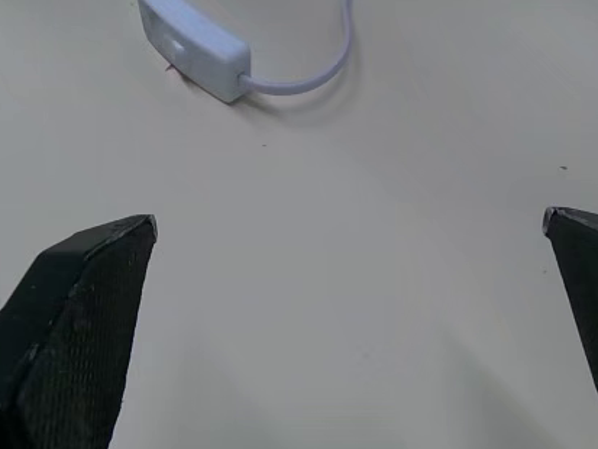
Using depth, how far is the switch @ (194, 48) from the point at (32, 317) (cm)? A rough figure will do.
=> approx. 17 centimetres
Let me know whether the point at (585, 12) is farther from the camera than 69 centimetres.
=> no
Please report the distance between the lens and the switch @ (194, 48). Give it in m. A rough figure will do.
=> approx. 0.21 metres
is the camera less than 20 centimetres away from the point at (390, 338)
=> yes
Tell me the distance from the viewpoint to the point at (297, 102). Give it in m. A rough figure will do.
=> approx. 0.23 metres
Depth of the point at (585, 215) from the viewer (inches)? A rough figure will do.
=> approx. 4 inches
